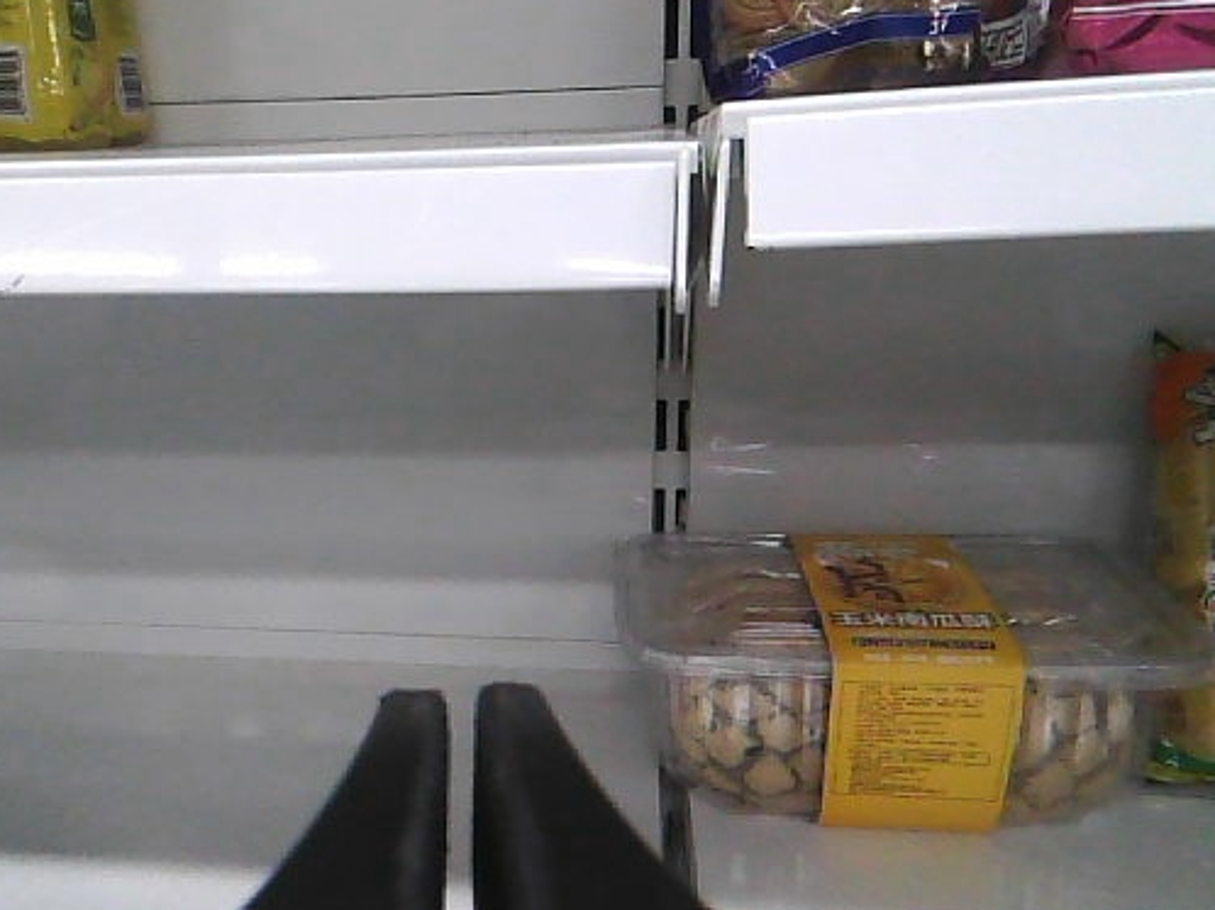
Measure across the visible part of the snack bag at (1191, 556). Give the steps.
Real span ≈ 19.3 cm
Opposite edges: (1191, 352), (1191, 779)
Apparent span = 779 - 352 = 427 px
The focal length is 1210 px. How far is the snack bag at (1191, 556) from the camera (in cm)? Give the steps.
Distance = focal length × real span / apparent span = 1210 × 19.3 / 427 = 54.7 cm
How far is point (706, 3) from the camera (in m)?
0.511
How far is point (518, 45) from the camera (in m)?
0.597
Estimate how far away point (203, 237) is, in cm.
28.7
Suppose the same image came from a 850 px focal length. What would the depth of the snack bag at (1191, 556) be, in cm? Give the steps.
Distance = focal length × real span / apparent span = 850 × 19.3 / 427 = 38.4 cm
